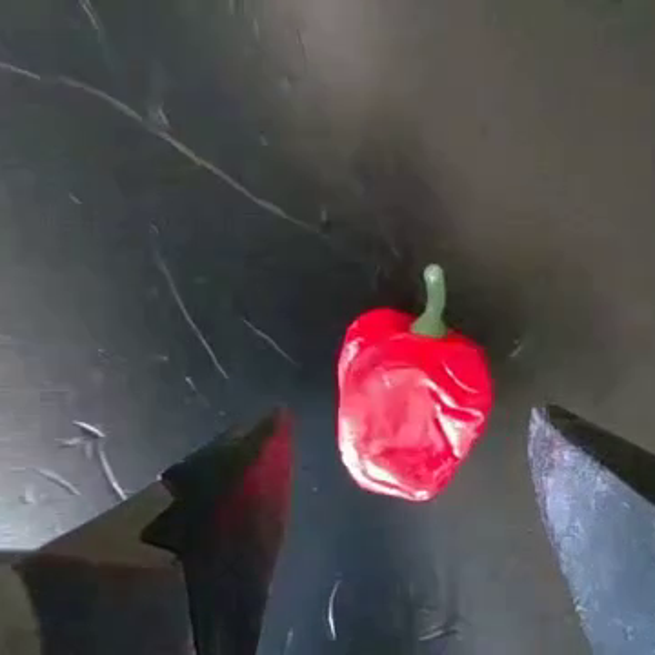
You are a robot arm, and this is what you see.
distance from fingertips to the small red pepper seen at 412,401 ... 0.017 m
